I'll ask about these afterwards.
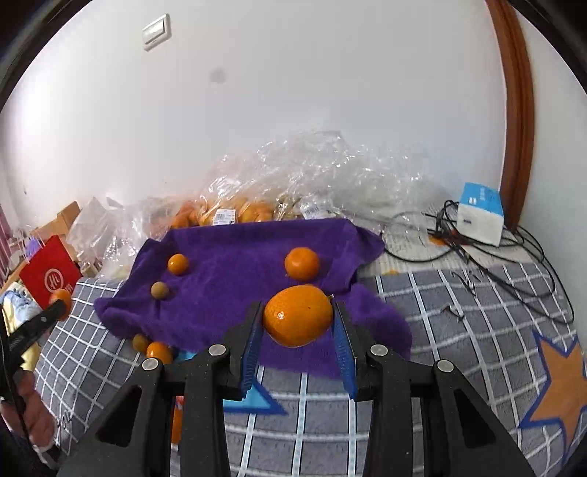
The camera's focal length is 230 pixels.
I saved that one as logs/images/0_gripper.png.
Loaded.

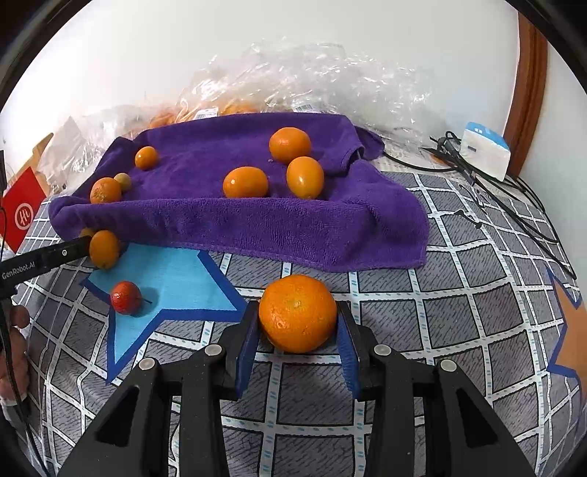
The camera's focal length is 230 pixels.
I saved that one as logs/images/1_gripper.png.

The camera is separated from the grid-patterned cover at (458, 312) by 11.5 centimetres.
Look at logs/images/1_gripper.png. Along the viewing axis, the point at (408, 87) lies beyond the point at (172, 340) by 14.8 centimetres.
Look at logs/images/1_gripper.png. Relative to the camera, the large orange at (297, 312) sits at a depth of 9.8 centimetres.
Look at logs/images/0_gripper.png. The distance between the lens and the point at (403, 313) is 21.9 centimetres.
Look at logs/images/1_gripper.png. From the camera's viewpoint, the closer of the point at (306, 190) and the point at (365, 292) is the point at (365, 292).
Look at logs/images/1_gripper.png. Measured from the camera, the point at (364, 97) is 29.1 centimetres away.
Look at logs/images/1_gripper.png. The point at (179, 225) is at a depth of 14.5 centimetres.
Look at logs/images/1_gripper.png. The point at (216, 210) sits 13.5 centimetres from the camera.
